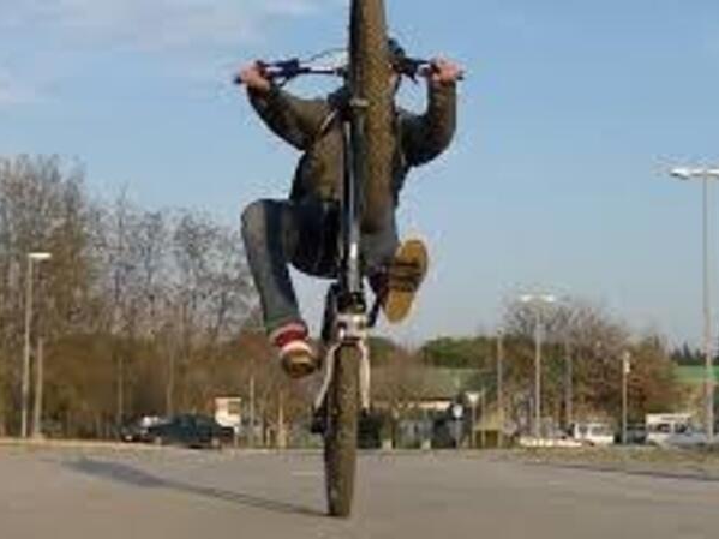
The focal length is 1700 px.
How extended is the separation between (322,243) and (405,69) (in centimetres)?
116

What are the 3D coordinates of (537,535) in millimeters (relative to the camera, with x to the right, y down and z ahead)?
(881, 1322, 8421)

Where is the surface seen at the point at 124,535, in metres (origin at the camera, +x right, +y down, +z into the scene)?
(-1.14, 1.29, 8.20)

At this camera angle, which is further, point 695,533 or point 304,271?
point 304,271

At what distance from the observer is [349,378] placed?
966 cm

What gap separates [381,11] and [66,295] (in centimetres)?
5848

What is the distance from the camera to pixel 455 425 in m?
64.9

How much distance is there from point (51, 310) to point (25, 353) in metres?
4.39

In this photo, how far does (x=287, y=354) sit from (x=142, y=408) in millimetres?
64681

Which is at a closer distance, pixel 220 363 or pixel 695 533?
pixel 695 533

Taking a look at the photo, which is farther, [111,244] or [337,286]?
[111,244]

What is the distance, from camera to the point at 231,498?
10.9 meters

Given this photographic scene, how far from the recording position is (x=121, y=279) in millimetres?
71011

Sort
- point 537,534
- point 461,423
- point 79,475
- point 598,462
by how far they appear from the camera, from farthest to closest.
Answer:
point 461,423, point 598,462, point 79,475, point 537,534

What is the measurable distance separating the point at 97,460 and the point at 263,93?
28.3 feet

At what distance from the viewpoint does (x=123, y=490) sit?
11.4 metres

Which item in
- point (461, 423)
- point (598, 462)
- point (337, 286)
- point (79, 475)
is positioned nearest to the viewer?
point (337, 286)

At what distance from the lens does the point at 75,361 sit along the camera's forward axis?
6832 centimetres

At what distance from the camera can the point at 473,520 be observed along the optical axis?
9.22 metres

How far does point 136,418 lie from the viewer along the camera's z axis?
73510mm

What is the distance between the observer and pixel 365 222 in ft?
32.5

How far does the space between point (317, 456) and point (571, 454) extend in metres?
13.4

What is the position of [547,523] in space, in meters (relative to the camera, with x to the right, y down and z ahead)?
(1.01, 1.36, 9.08)
